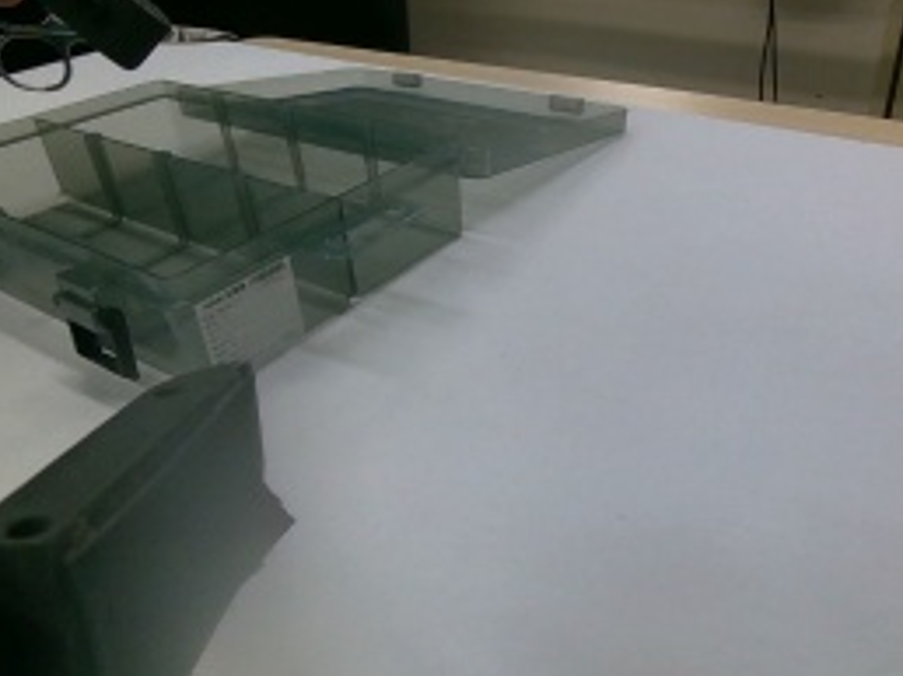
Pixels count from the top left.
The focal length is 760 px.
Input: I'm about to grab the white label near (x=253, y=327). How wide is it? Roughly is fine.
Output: Around 3 cm
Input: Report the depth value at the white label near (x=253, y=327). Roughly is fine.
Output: Around 23 cm
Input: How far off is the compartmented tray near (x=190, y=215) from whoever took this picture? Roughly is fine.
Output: Around 30 cm
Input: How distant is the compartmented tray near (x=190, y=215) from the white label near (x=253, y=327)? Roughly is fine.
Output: Around 10 cm
